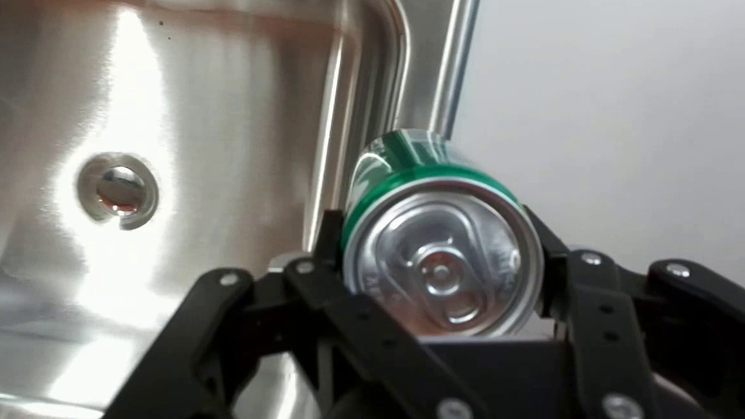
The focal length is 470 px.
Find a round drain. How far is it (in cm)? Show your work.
Position in the image: (116, 181)
Edges: (79, 177), (157, 201)
Span in the image = sqrt((157 - 79)**2 + (201 - 177)**2) = 82 px
Physical span ~ 6.7 cm
Depth = focal length * physical span / span in the image = 470 * 6.7 / 82 = 38.4 cm
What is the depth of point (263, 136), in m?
0.371
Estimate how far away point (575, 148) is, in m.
0.259
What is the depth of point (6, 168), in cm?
38.9
